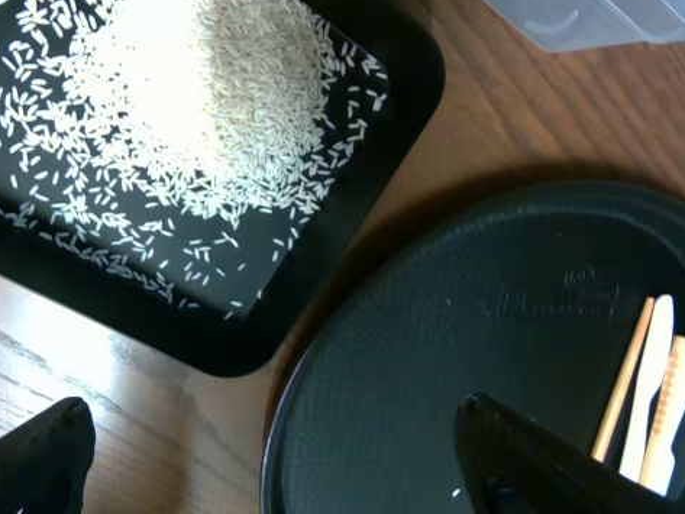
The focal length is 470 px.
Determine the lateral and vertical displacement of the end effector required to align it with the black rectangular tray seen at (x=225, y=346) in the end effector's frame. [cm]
left 2.6 centimetres, down 8.4 centimetres
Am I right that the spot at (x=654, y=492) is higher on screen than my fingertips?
no
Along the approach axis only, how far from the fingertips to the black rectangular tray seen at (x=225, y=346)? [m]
about 0.135 metres
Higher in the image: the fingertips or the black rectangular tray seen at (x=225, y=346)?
the black rectangular tray seen at (x=225, y=346)
